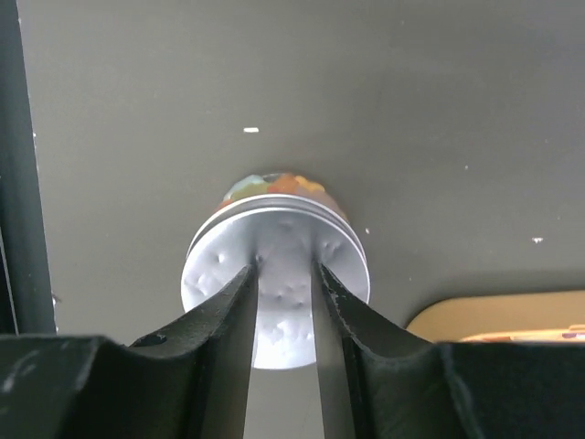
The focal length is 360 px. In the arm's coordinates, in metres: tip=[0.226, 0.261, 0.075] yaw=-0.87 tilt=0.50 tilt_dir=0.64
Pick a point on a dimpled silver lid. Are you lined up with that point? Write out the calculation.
Dimpled silver lid: pixel (275, 230)
Spot straight below the gripper: (283, 271)
Error right in the image ≈ -0.004 m
Error up in the image ≈ 0.017 m
Image right, in the arm's axes = (cos(yaw), sin(yaw)) = (cos(-0.87), sin(-0.87)) = (0.645, -0.764)
Image up, in the arm's axes = (-sin(yaw), cos(yaw)) = (0.764, 0.645)
Move = error right × image right + error up × image up = -0.004 × (0.645, -0.764) + 0.017 × (0.764, 0.645) = (0.010, 0.014) m
New position = tip + move = (0.226, 0.261) + (0.010, 0.014) = (0.236, 0.275) m
Length of the move = √(0.010² + 0.014²) = 0.017 m
Lined up (within 0.02 m)? 0.017 < 0.02, so yes
